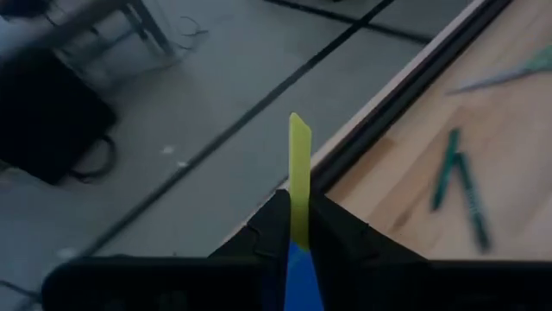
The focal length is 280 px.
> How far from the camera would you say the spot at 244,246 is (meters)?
Estimated at 0.063 m.
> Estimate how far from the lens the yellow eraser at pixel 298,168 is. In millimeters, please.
Its depth is about 100 mm.
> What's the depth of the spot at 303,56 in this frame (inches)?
That's 71.6 in.
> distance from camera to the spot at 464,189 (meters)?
Close to 0.233 m.
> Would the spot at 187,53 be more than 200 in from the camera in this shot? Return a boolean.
False
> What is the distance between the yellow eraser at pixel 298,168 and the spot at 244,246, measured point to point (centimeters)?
That's roughly 4.3 cm.
